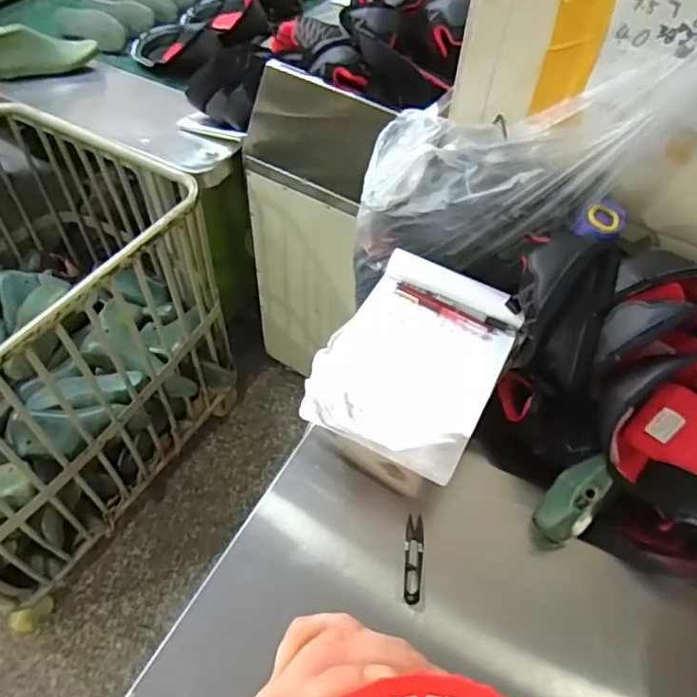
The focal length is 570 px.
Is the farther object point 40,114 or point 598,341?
point 40,114

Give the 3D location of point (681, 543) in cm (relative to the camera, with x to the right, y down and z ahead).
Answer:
(40.4, 23.9, 69.1)

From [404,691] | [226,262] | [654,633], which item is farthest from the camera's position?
[226,262]

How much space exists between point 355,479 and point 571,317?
330 millimetres

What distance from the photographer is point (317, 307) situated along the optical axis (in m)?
1.451

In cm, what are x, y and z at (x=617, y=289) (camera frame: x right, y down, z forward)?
(29.8, -6.2, 65.2)

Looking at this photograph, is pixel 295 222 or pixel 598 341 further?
pixel 295 222

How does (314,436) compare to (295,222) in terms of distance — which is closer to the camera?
(314,436)

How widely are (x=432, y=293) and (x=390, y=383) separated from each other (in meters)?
0.157

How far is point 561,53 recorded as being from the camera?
712mm

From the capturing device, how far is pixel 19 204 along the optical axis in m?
1.373

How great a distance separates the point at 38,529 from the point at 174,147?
0.844 meters

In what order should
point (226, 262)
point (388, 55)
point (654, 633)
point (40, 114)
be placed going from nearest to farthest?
point (654, 633) → point (388, 55) → point (40, 114) → point (226, 262)

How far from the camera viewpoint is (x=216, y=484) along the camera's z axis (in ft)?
4.936

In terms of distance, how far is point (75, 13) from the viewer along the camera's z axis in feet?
4.737

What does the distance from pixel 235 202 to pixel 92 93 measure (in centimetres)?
41.6

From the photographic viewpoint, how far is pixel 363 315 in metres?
0.741

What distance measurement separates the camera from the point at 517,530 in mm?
713

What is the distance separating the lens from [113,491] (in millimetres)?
1230

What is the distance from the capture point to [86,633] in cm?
125.5

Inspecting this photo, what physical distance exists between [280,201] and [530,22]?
0.638m

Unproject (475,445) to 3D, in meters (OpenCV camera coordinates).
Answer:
(0.176, 0.139, 0.793)

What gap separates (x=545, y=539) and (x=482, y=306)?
0.298 metres
